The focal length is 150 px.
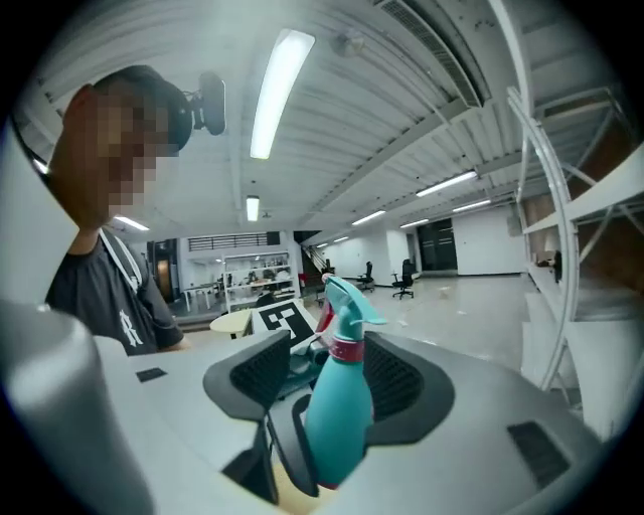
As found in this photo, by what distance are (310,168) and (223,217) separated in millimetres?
2593

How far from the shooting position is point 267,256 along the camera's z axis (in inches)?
167.12

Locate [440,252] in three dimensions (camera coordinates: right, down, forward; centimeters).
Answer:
(418.3, -19.0, 482.6)

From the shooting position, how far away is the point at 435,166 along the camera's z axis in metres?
2.25

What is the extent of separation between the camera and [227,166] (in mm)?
1707

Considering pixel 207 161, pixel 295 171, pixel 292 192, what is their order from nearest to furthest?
pixel 207 161 → pixel 295 171 → pixel 292 192

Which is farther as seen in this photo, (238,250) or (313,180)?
(238,250)

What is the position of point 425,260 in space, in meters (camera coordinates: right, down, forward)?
(3.755, 0.072, 5.193)

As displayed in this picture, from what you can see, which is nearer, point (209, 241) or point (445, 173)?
point (445, 173)

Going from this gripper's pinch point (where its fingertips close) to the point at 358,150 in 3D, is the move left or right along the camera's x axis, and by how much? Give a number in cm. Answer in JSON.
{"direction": "right", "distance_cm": 46.8}

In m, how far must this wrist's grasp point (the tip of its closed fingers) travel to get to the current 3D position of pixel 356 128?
2.13

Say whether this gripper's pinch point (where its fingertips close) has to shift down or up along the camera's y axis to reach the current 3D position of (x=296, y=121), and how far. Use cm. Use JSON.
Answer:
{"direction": "up", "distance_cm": 151.4}

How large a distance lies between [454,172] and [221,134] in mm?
4035

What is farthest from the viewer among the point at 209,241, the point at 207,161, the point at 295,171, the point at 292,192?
the point at 209,241

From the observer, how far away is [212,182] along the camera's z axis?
1.95 meters

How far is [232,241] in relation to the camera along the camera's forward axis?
13.755 feet

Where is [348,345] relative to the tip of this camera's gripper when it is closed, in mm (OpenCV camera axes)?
(25, 19, 8)

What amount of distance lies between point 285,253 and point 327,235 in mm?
1581

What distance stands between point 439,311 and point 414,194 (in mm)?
2859

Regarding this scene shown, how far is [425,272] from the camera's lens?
205.62 inches

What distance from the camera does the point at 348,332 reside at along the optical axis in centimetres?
11.8

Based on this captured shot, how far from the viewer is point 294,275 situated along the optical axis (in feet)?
14.78

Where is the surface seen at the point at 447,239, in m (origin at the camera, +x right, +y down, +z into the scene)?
(4.354, -0.659, 4.614)

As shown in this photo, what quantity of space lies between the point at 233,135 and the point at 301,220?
3425 mm

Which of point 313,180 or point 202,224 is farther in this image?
point 202,224

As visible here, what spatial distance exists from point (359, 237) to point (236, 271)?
4.11 metres

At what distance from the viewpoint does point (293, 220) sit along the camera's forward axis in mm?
4569
